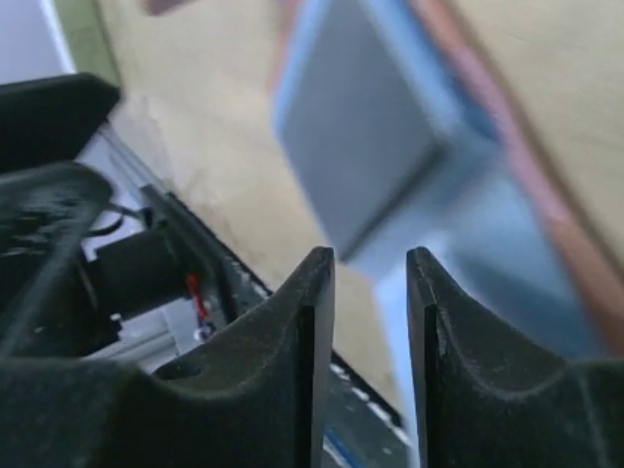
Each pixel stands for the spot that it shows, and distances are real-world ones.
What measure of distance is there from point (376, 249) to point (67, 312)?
0.31 metres

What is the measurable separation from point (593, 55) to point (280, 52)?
0.438 feet

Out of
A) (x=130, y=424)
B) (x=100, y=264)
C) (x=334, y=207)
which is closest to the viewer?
(x=130, y=424)

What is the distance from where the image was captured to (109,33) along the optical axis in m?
0.48

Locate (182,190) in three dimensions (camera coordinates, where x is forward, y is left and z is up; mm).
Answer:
(458, 98, 34)

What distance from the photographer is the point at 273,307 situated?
10.4 centimetres

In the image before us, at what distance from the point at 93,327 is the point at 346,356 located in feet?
0.78

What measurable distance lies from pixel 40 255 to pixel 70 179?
0.068 ft

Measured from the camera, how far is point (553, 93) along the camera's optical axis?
0.11 metres

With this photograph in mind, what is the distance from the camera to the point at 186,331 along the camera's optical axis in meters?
0.70

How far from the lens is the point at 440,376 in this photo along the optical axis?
3.14 inches

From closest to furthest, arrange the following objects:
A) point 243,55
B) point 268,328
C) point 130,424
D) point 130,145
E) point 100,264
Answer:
point 130,424, point 268,328, point 243,55, point 100,264, point 130,145

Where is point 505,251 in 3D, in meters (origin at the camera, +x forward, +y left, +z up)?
(0.132, -0.045, -0.004)

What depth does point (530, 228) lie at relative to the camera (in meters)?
0.12

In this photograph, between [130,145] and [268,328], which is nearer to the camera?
[268,328]

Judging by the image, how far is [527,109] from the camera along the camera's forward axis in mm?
116

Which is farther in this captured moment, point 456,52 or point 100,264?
point 100,264

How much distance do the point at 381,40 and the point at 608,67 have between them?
0.05m

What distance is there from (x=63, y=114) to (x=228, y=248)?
229 mm

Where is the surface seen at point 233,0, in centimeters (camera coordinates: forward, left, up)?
(23.1, 3.1, 9.3)

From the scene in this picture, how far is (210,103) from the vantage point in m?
0.31

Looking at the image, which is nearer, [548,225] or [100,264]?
[548,225]

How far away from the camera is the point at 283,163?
24.9 centimetres
